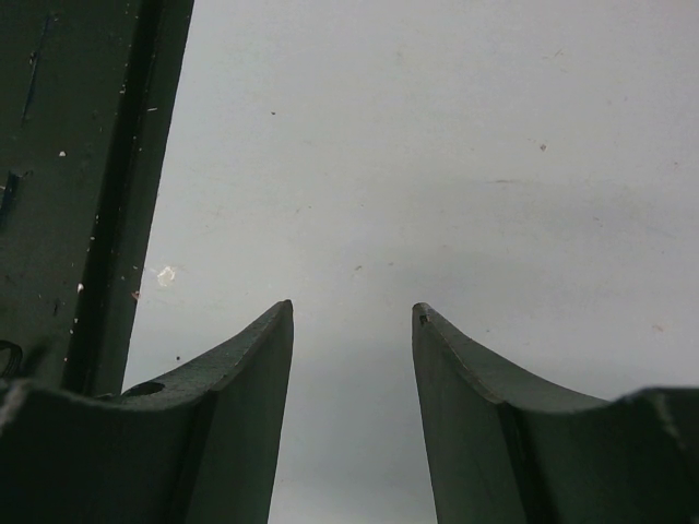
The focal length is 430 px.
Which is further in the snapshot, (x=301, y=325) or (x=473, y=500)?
(x=301, y=325)

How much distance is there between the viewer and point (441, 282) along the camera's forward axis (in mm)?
265

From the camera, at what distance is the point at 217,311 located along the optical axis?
26.3 cm

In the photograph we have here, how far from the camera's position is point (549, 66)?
28.9 centimetres

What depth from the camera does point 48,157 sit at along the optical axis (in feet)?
0.907

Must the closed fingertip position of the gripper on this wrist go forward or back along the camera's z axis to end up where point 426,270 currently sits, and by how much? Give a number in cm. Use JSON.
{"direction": "forward", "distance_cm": 11.7}

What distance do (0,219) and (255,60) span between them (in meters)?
0.194

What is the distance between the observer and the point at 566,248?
0.269m

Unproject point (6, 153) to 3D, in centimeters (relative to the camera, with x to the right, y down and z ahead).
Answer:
(-22.8, -7.3, 27.7)

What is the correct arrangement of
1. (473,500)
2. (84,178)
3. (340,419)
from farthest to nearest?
1. (84,178)
2. (340,419)
3. (473,500)

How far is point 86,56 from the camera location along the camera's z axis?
0.947 feet

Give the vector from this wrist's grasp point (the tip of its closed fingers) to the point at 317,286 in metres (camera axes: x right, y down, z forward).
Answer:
(-0.022, -0.003, 0.116)

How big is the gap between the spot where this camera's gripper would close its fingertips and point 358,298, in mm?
115

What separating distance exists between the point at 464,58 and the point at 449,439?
27.3 cm

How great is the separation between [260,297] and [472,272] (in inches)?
5.21

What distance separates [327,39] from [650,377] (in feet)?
0.990

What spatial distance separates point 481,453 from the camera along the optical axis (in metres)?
0.069

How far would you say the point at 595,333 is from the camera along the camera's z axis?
0.261m

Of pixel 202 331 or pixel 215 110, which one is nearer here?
pixel 202 331

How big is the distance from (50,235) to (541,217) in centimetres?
31.2

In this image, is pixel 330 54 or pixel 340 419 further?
pixel 330 54

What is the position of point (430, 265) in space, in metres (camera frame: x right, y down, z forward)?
(0.048, 0.001, 0.267)

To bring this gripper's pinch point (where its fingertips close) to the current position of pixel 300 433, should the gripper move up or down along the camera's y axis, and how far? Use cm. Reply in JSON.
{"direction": "down", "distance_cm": 8.3}

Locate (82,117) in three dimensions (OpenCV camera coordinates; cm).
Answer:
(-18.1, -9.8, 28.2)

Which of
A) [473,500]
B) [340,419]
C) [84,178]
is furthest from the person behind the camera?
[84,178]

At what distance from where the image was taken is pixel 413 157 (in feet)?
0.915
